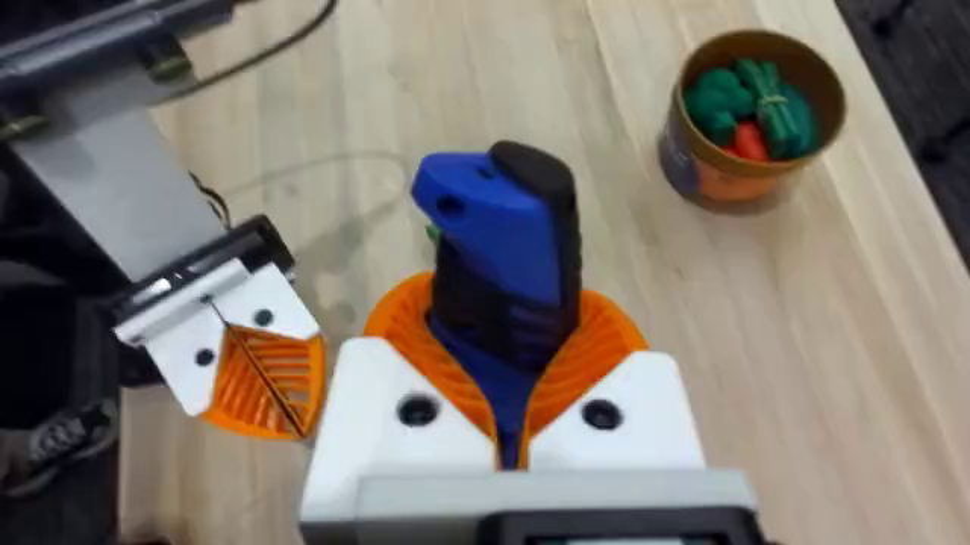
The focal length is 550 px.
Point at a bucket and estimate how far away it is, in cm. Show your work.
Position in the image: (713, 176)
Endpoints: (731, 200), (778, 35)
Apparent span = √((778 − 731)² + (200 − 35)²) = 172 px
Physical span ≈ 14.7 cm
Distance = focal length × physical span / apparent span = 550 × 14.7 / 172 = 47.0 cm
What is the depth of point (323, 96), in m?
0.578
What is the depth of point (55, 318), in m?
1.383
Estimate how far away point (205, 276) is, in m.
0.313
